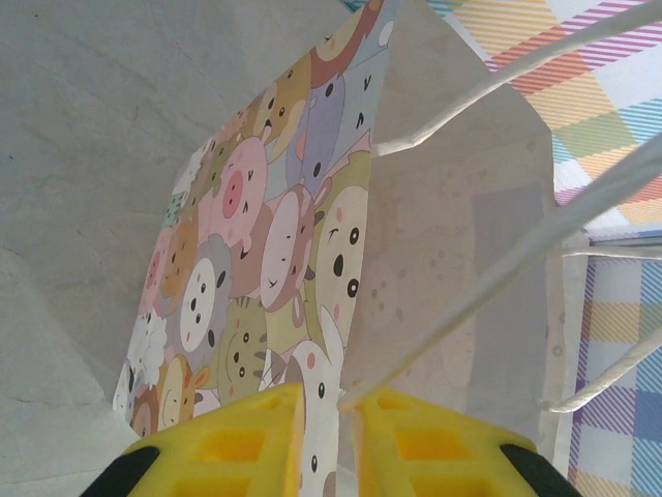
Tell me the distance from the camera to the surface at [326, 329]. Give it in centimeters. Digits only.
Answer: 13.2
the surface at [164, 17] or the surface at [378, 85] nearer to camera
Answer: surface at [378, 85]
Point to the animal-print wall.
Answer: [259, 259]
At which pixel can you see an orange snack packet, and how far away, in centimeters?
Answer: not in the image
